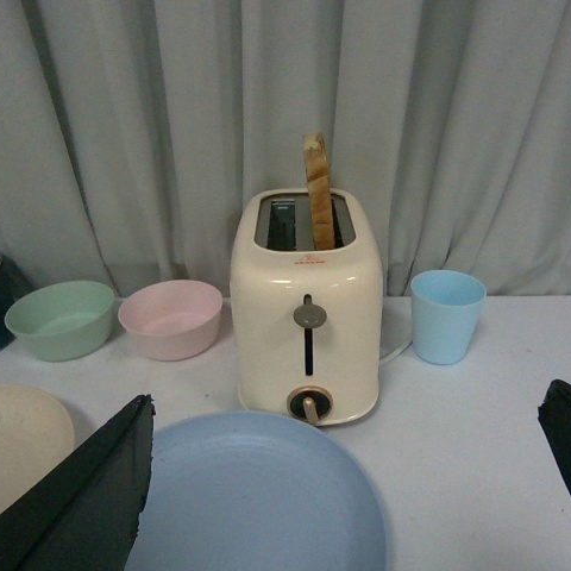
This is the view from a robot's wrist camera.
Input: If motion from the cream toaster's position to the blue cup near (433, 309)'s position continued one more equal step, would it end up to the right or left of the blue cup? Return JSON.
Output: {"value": "right"}
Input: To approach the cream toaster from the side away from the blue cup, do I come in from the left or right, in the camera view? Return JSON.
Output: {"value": "left"}
